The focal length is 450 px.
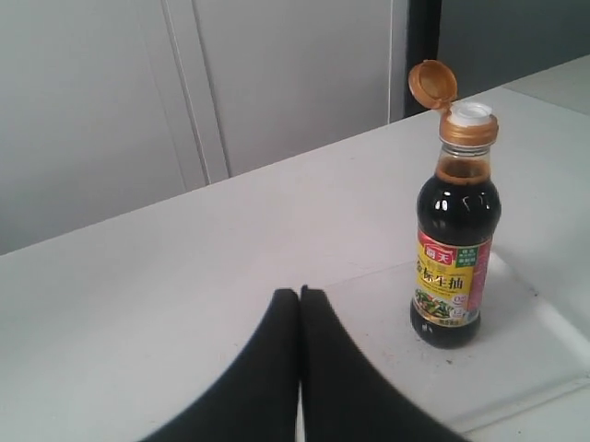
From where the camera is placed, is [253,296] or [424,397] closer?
[424,397]

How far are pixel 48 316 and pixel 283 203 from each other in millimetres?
338

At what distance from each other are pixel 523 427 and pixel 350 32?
3.278ft

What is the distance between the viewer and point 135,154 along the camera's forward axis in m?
1.083

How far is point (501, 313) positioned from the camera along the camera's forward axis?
1.521 ft

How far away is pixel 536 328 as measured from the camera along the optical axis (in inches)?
17.43

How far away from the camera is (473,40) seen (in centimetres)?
126.7

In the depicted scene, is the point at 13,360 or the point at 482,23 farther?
the point at 482,23

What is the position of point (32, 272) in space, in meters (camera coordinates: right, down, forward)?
(-0.350, 0.096, 0.616)

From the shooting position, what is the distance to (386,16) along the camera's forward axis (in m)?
1.171

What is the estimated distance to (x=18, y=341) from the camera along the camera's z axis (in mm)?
515

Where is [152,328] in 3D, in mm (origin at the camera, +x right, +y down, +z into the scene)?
(-157, 142, 508)

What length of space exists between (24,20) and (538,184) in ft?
3.099

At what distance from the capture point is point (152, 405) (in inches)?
16.76

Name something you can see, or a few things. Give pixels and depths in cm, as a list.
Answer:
- tray [544, 345]: 42.5 cm
- bottle [454, 249]: 37.5 cm

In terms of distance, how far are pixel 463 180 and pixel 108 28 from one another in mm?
848

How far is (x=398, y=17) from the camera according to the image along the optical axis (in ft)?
3.903

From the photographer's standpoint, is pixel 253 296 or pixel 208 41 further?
pixel 208 41
